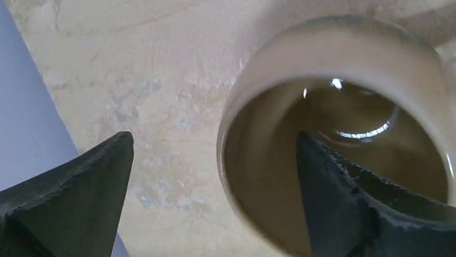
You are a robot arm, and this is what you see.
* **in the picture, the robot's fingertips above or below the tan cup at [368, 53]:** Below
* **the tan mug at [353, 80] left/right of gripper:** Right
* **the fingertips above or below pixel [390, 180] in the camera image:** Above
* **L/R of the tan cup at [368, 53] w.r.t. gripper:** Right
